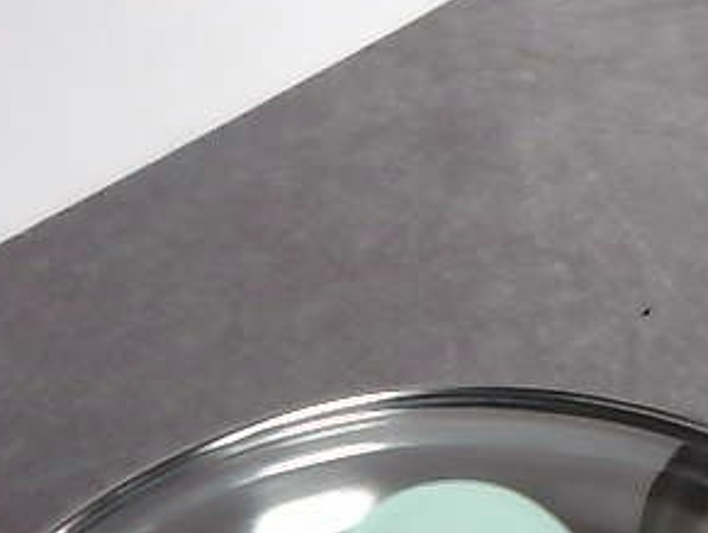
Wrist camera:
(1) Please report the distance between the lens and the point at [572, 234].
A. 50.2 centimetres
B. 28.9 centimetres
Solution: A
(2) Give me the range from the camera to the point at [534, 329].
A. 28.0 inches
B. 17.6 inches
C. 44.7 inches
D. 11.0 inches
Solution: B
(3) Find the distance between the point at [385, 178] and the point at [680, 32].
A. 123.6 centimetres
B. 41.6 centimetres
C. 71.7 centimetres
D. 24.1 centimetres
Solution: D
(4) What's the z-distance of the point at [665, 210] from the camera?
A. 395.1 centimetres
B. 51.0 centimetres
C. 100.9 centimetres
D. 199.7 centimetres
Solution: B
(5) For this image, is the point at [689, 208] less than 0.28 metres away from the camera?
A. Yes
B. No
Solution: B
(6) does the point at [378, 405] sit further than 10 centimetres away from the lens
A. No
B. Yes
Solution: B
